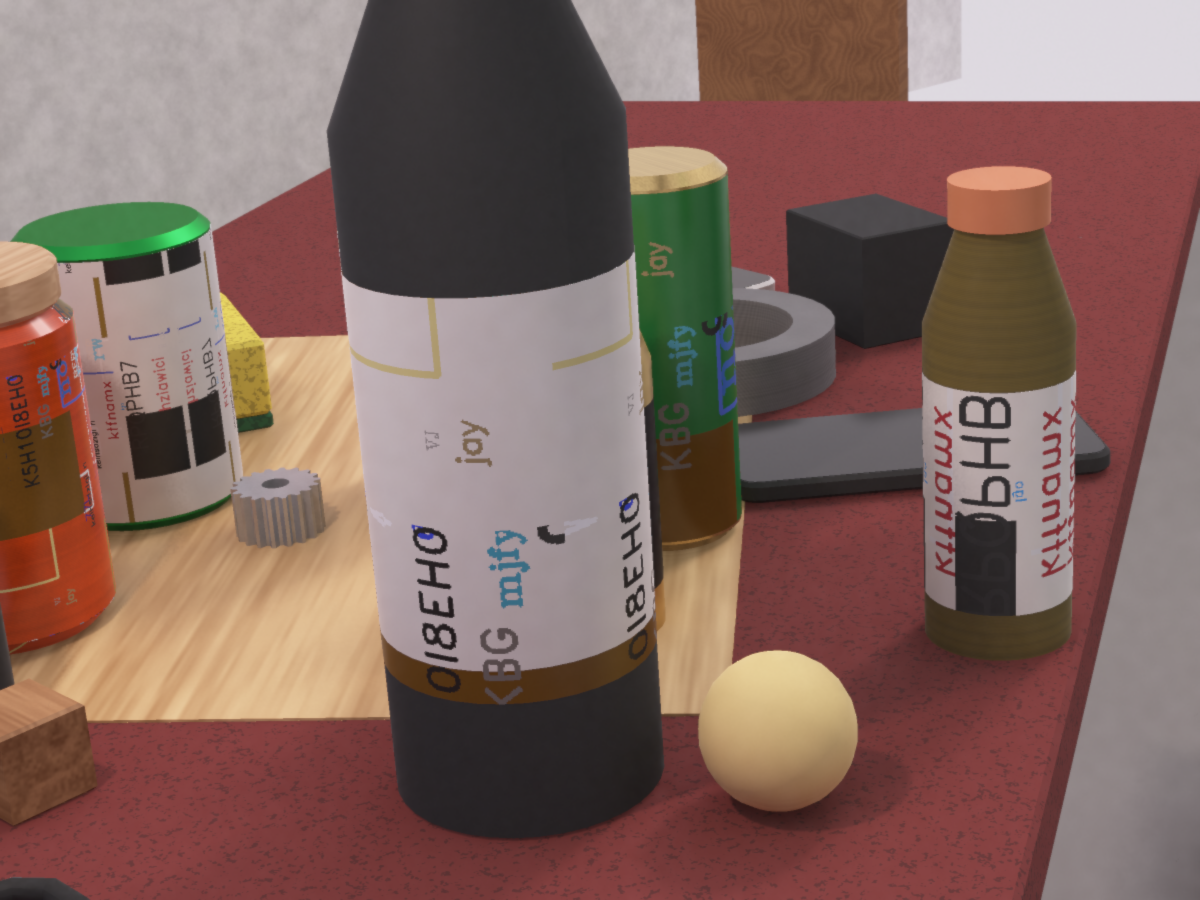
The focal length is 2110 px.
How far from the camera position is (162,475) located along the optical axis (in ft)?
2.563

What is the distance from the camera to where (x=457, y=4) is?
50.1cm

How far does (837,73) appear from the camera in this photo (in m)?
3.857

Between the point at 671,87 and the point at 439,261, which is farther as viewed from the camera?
the point at 671,87

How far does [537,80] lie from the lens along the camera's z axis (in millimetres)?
504

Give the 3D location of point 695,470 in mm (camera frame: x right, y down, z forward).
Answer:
(33, 7, 727)

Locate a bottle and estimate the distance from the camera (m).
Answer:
(998, 425), 0.620 m

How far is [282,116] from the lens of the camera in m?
4.699

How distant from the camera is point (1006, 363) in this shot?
2.010 ft

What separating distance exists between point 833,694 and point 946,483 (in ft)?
0.345

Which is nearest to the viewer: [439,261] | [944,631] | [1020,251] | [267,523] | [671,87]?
[439,261]

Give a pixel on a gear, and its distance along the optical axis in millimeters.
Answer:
(278, 507), 762 millimeters

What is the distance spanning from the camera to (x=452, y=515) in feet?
1.749

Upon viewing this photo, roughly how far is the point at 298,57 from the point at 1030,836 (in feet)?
14.194

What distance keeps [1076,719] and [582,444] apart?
0.674 feet

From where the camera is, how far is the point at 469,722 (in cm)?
55.4

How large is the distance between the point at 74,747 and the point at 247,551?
17.5cm

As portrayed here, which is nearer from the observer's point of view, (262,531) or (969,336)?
(969,336)

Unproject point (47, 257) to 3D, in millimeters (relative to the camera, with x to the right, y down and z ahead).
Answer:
(-178, -62, 679)
